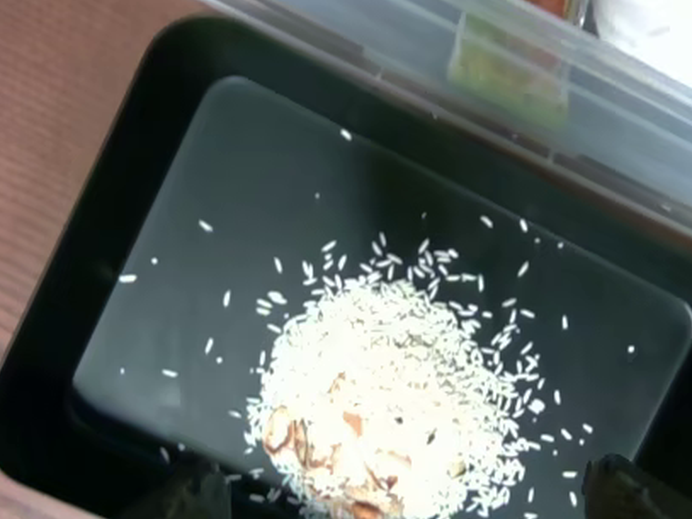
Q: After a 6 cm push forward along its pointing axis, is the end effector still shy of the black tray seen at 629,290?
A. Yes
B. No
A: A
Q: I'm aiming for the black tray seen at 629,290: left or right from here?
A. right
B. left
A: A
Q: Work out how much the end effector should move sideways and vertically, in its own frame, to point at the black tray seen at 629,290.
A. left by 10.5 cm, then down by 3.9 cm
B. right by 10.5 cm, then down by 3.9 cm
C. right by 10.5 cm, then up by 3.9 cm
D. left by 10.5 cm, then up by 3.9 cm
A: B
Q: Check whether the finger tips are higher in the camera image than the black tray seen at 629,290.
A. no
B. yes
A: A
